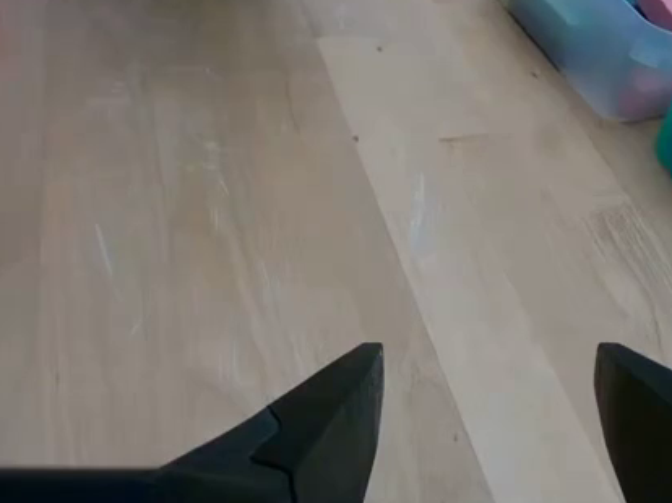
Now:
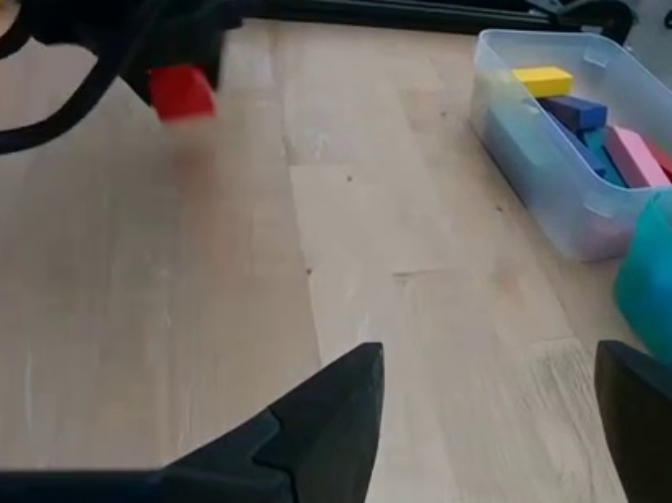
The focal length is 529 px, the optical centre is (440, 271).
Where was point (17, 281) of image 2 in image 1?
[64, 158]
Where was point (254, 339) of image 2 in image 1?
[315, 204]
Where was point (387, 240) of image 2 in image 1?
[428, 108]
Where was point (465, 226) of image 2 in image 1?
[502, 92]
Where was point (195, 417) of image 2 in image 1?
[274, 276]
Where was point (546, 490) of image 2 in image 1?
[614, 327]
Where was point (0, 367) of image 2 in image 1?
[71, 238]
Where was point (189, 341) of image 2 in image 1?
[251, 208]
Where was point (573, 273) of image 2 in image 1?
[614, 134]
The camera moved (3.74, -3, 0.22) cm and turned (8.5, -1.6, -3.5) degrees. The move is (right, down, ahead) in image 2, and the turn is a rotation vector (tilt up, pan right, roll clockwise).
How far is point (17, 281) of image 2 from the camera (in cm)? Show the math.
In image 1: (64, 158)
Lens distortion: small
With the camera's turn undone = (64, 158) rotated by (-8.5, 1.6, 3.5) degrees = (99, 218)
Parallax in x = 99 - 17 = 82 px
Pixels from centre = 99 - 440 = -341 px
Depth = (focal length · move right - pixels from centre · move ahead) / parallax = (529 · 3.74 - (-341) · 0.22) / 82 = (1978.46 - (-75.02)) / 82 = 2053.48 / 82 = 25.0 cm
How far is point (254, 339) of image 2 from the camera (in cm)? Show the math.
In image 1: (315, 204)
Lens distortion: small
With the camera's turn undone = (315, 204) rotated by (-8.5, 1.6, 3.5) degrees = (333, 276)
Parallax in x = 333 - 254 = 79 px
Pixels from centre = 333 - 440 = -107 px
Depth = (focal length · move right - pixels from centre · move ahead) / parallax = (529 · 3.74 - (-107) · 0.22) / 79 = (1978.46 - (-23.54)) / 79 = 2002 / 79 = 25.3 cm
